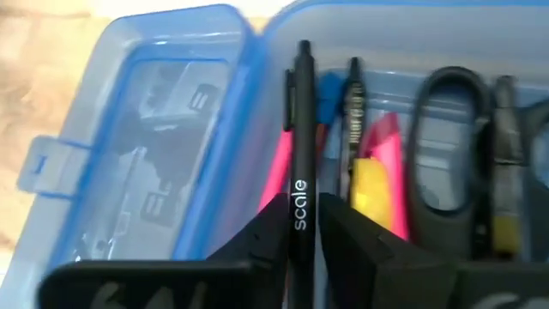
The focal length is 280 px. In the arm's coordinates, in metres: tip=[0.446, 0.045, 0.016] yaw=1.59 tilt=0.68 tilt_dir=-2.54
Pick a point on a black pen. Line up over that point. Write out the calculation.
Black pen: at (300, 163)
Going straight down, the gripper lands at: (314, 203)
Offset right in the picture ≈ 0.005 m (measured in the arm's xy plane; from this camera angle, the point appears left of the landing spot)
Offset up in the picture ≈ 0.013 m
Picture right, in the arm's axes = (cos(yaw), sin(yaw)) = (cos(1.59), sin(1.59)) = (-0.019, 1.000)
Picture up, in the arm's axes = (-sin(yaw), cos(yaw)) = (-1.000, -0.019)
Move = offset right * picture right + offset up * picture up = 0.005 * (-0.019, 1.000) + 0.013 * (-1.000, -0.019) = (-0.013, 0.005) m
Target = tip + move = (0.446, 0.045) + (-0.013, 0.005) = (0.433, 0.050) m
Distance to move = sqrt((-0.013)^2 + 0.005^2) = 0.014 m
Lined up before moving (within 0.02 m)? 0.014 < 0.02, so yes
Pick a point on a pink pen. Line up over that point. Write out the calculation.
Pink pen: at (276, 181)
Going straight down, the gripper lands at: (314, 203)
Offset right in the picture ≈ -0.013 m
Offset up in the picture ≈ 0.009 m
Picture right, in the arm's axes = (cos(yaw), sin(yaw)) = (cos(1.59), sin(1.59)) = (-0.019, 1.000)
Picture up, in the arm's axes = (-sin(yaw), cos(yaw)) = (-1.000, -0.019)
Move = offset right * picture right + offset up * picture up = -0.013 * (-0.019, 1.000) + 0.009 * (-1.000, -0.019) = (-0.009, -0.013) m
Target = tip + move = (0.446, 0.045) + (-0.009, -0.013) = (0.437, 0.032) m
Distance to move = sqrt((-0.009)^2 + (-0.013)^2) = 0.016 m
Lined up before moving (within 0.02 m)? 0.016 < 0.02, so yes
